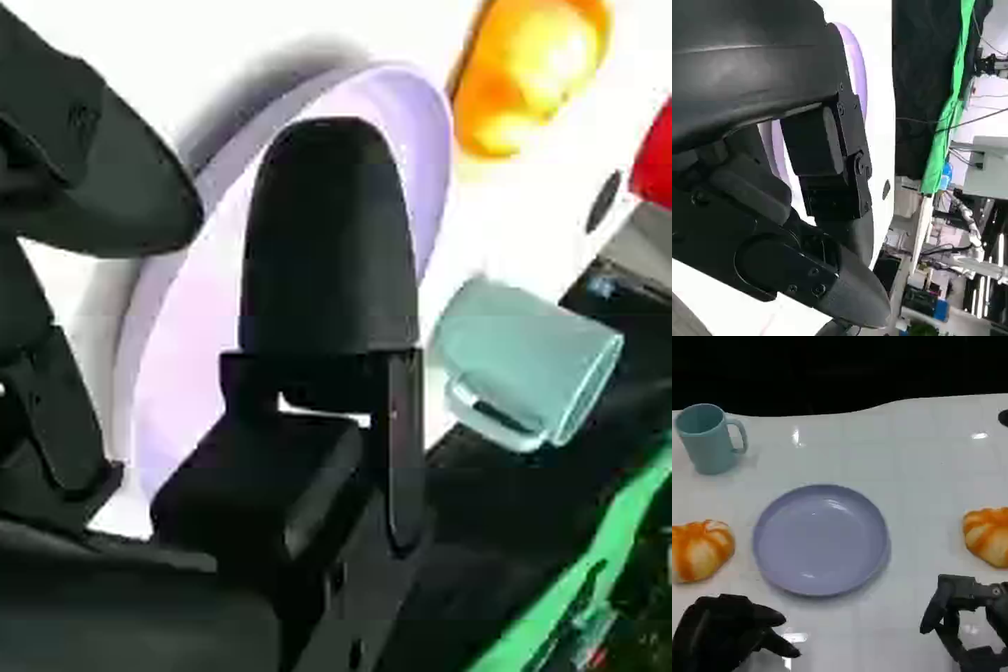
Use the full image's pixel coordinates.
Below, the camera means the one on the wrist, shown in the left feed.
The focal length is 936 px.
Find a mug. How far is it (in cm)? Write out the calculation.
Pixel: (521, 367)
Edges: (480, 436), (546, 302)
Size in the image = √((546 - 480)² + (436 - 302)²) = 149 px
Actual size ≈ 9.1 cm
Depth = focal length · actual size / size in the image = 936 · 9.1 / 149 = 57.2 cm
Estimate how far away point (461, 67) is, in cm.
41.7
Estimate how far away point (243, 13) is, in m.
0.281
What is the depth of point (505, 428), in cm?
56.5
